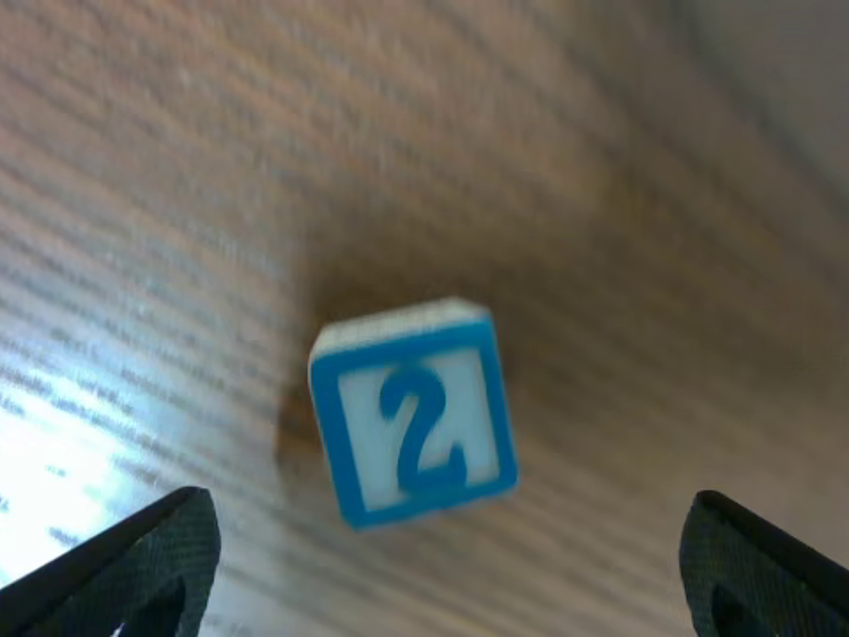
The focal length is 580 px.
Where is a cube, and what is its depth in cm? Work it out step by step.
Pixel: (407, 377)
Opposite edges: (320, 432), (503, 392)
Size in pixels = sqrt((503 - 320)^2 + (432 - 392)^2) = 187 px
Actual size: about 2.9 cm
Distance from the camera = focal length * actual size / size in pixels = 580 * 2.9 / 187 = 9.0 cm
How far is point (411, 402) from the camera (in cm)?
9.0
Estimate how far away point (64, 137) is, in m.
0.11
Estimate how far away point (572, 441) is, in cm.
13.0
